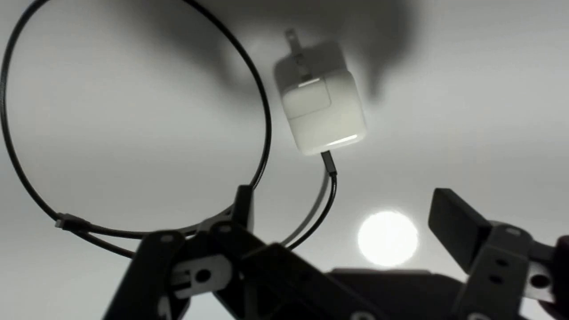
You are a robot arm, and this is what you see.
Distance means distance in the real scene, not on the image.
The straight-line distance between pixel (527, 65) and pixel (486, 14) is 4.4 centimeters.
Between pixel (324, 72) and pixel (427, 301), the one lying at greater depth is pixel (324, 72).
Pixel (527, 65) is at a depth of 21.3 centimeters.
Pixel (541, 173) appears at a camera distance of 23.6 centimeters.
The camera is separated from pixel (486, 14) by 20.5 centimeters.
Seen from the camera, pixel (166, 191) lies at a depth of 26.0 centimeters.
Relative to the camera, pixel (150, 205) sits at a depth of 26.5 centimeters.
